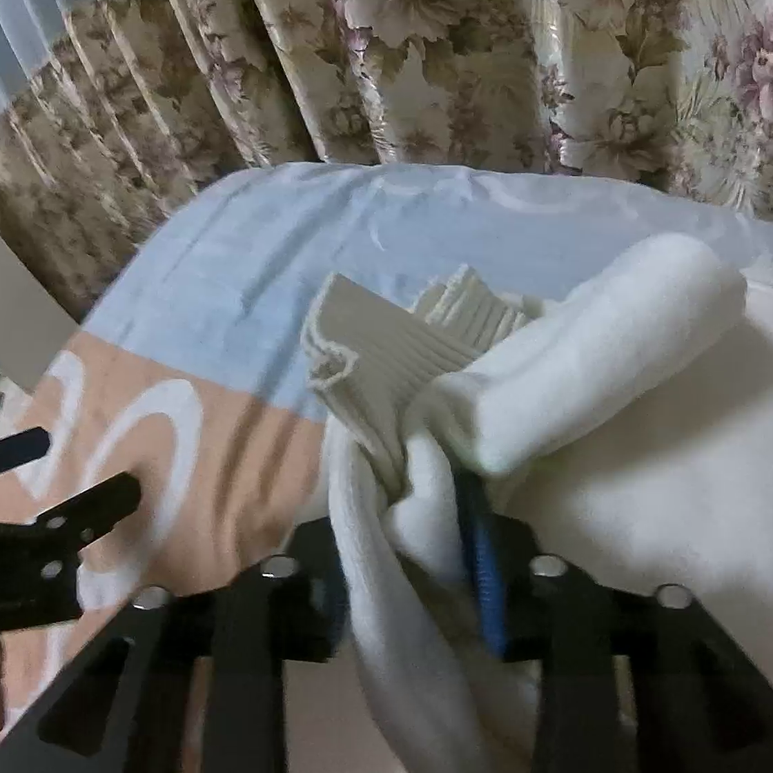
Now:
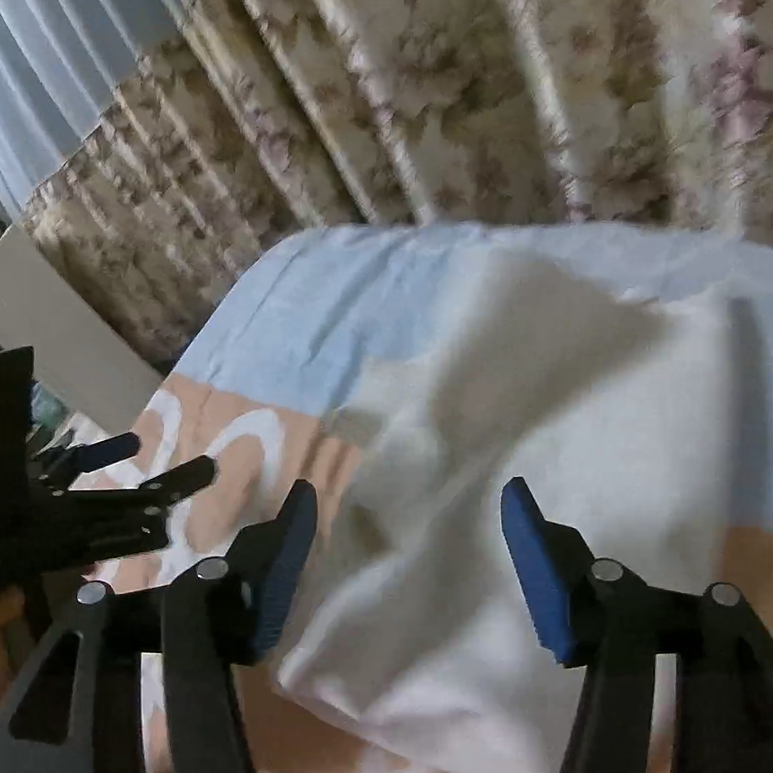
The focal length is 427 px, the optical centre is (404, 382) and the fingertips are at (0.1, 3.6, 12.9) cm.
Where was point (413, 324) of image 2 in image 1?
[379, 276]
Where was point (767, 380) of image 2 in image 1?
out of view
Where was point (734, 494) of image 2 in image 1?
out of view
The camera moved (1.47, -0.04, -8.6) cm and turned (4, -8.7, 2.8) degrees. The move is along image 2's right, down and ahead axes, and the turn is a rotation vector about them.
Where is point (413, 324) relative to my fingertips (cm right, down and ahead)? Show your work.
Same point in image 1: (379, 276)
Lens distortion: small
Corrected for the turn = (379, 276) rotated by (-4, 8.7, -2.8) degrees = (439, 307)
Parallax in x = 439 - 413 = 26 px
Pixels from centre = 439 - 404 = 35 px
Depth = (focal length * move right - pixels from centre * move ahead) / parallax = (427 * 1.47 - 35 * (-8.6)) / 26 = (627.69 - (-301)) / 26 = 928.69 / 26 = 35.7 cm
Right of the camera = (x - centre x) * depth / focal length = (413 - 404) * 35.7 / 427 = 0.8 cm
Down from the camera = (y - centre y) * depth / focal length = (324 - 382) * 35.7 / 427 = -4.8 cm
From the fingertips = (right, down, depth) - fingertips = (0.8, -4.8, 35.7) - (0.1, 3.6, 12.9) = (0.7, -8.4, 22.8) cm
Between the fingers? no
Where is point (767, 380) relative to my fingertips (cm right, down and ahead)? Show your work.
Same point in image 1: out of view, so can't triangulate
Depth ≈ 19.7 cm
Right of the camera ≈ 23.0 cm
Down from the camera ≈ -0.1 cm
From the fingertips = (right, down, depth) - fingertips = (23.0, -0.1, 19.7) - (0.1, 3.6, 12.9) = (22.9, -3.7, 6.8) cm
Between the fingers? no
